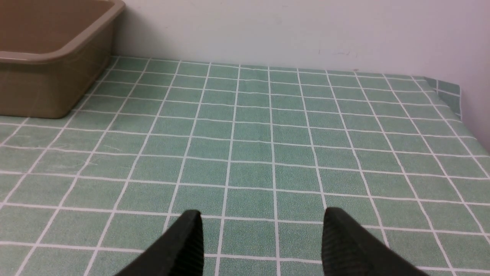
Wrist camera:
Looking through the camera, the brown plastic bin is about 54 centimeters away.
